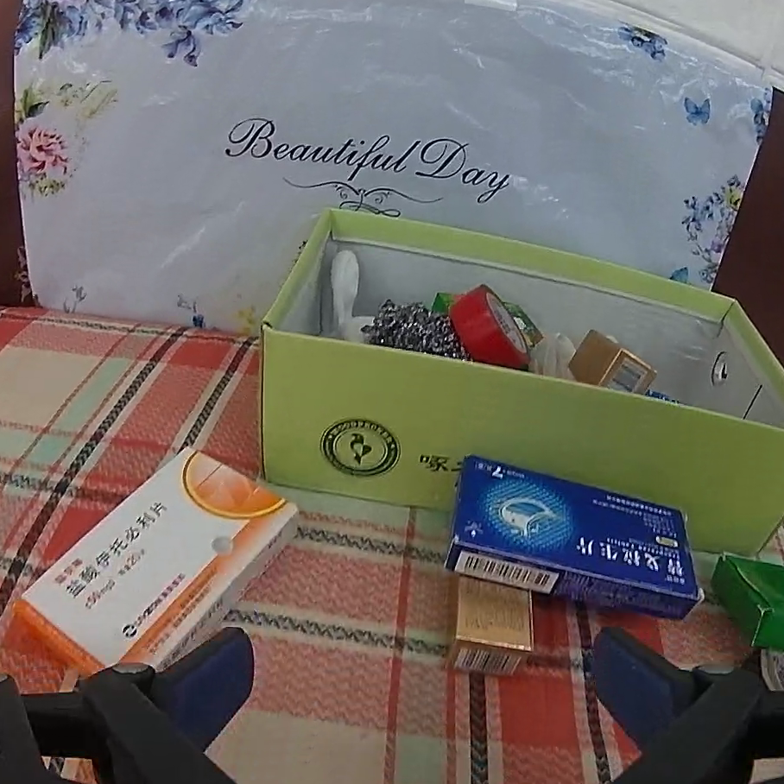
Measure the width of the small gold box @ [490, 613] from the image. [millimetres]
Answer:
30 mm
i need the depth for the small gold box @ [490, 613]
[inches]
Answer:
10 in
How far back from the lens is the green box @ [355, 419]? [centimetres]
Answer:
28 cm
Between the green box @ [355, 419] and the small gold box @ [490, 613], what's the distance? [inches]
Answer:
4 in
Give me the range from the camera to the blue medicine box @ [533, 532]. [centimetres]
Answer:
26 cm
